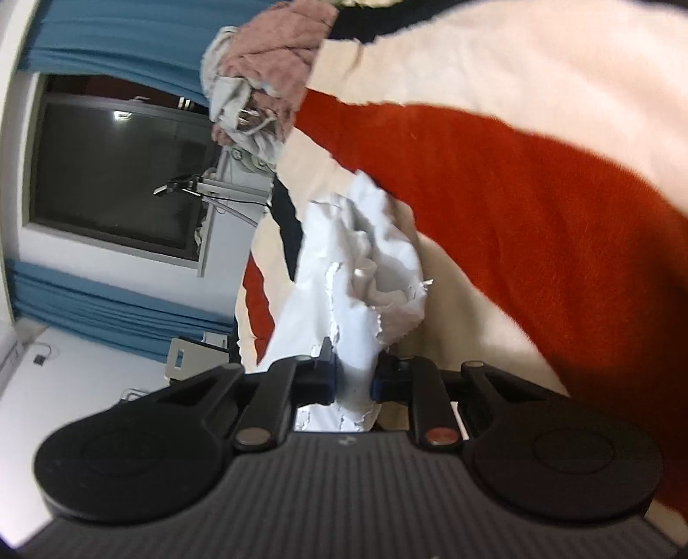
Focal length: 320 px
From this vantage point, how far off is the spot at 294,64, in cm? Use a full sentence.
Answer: The z-distance from the camera to the spot at 294,64 is 94.4 centimetres.
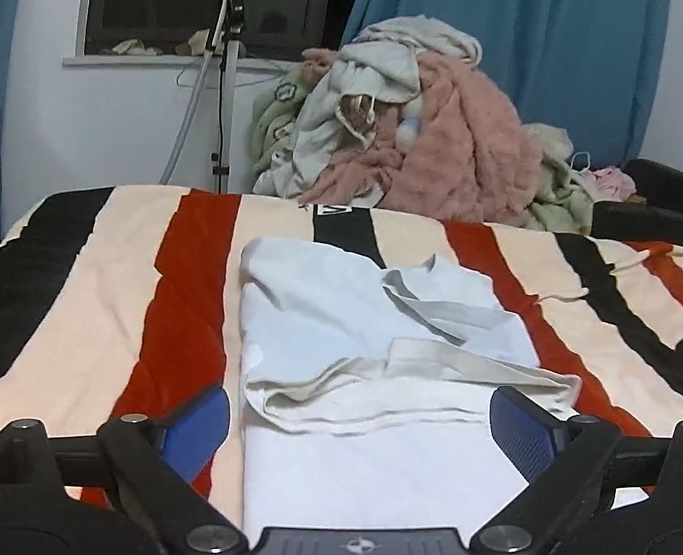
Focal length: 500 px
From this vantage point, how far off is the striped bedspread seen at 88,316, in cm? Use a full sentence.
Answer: The z-distance from the camera to the striped bedspread seen at 88,316 is 41.9 centimetres.
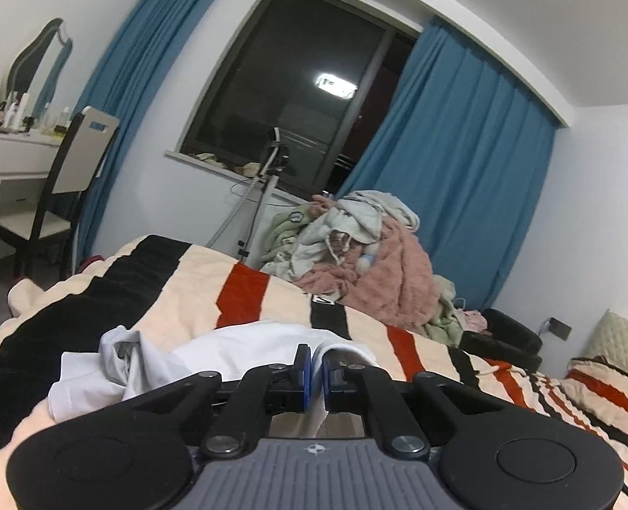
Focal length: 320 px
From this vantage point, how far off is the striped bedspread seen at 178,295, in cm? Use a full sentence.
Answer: The z-distance from the camera to the striped bedspread seen at 178,295 is 46.4 centimetres.
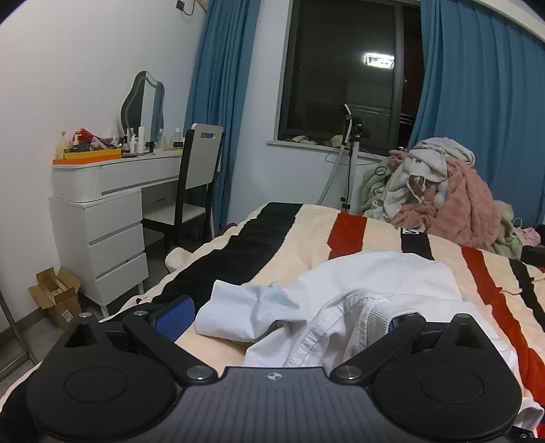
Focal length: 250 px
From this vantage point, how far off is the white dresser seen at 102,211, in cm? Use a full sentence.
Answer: The z-distance from the camera to the white dresser seen at 102,211 is 92.2 centimetres.
